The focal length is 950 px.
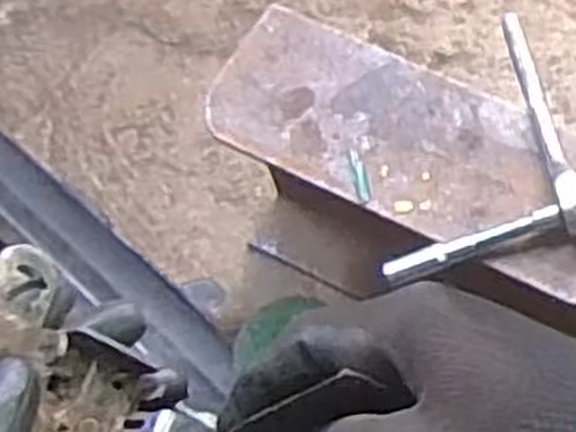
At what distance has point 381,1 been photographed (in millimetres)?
1062

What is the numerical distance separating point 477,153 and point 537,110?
56mm

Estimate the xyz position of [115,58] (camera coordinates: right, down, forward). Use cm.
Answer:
(-18.6, -17.5, 110.8)

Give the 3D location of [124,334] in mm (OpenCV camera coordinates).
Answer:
(-58, 44, 370)

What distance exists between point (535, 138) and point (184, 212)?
1.409 feet

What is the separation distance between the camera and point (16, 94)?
3.606ft

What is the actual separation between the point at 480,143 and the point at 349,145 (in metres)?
0.097

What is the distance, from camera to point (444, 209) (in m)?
0.681

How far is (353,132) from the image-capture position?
2.348 ft

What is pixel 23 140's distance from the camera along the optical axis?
1068 mm

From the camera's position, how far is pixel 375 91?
0.731 m

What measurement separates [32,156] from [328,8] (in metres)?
0.348

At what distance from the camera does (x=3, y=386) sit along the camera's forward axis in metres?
0.315

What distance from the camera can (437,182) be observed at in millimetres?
689

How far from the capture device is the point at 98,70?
1104 millimetres

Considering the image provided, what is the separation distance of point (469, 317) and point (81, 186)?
2.461 feet

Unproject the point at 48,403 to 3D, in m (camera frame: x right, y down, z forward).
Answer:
(-0.081, 0.065, 0.356)

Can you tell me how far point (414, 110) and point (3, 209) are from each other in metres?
0.495
